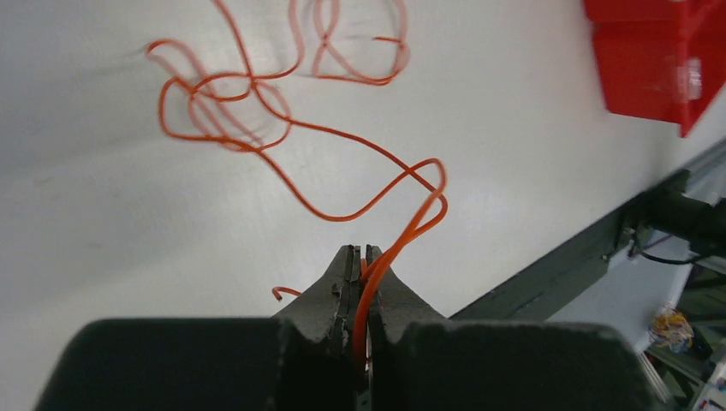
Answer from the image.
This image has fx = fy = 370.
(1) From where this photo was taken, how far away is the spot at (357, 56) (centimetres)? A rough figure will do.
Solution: 23 centimetres.
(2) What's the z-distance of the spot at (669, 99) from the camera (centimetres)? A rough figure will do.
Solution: 34 centimetres.
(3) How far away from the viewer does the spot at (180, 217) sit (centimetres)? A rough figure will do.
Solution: 21 centimetres.
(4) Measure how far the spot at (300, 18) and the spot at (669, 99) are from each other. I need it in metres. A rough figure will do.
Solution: 0.34 metres.
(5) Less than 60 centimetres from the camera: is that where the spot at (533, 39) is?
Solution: Yes.
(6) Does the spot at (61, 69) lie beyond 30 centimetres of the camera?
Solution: No.
